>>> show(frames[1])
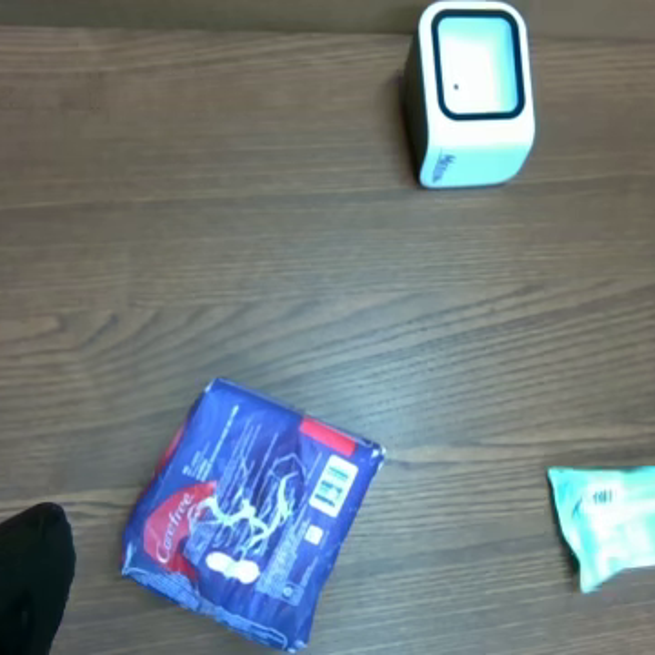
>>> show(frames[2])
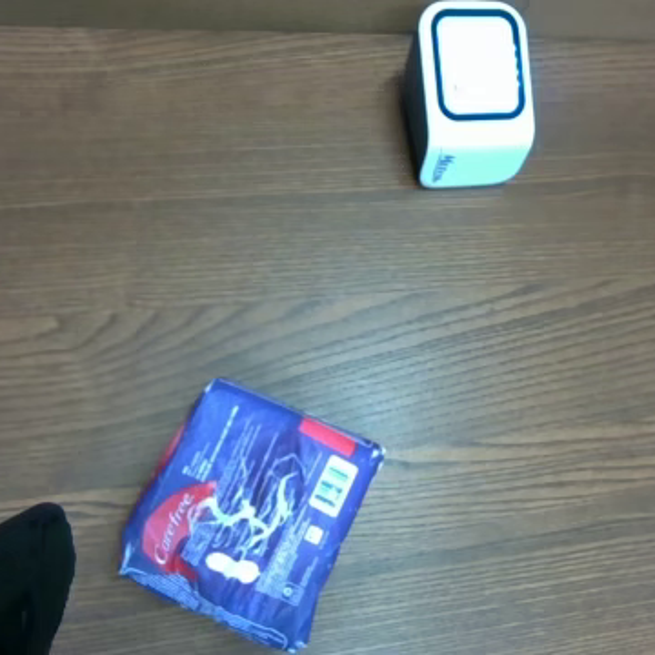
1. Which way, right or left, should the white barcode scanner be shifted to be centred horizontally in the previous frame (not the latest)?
Left.
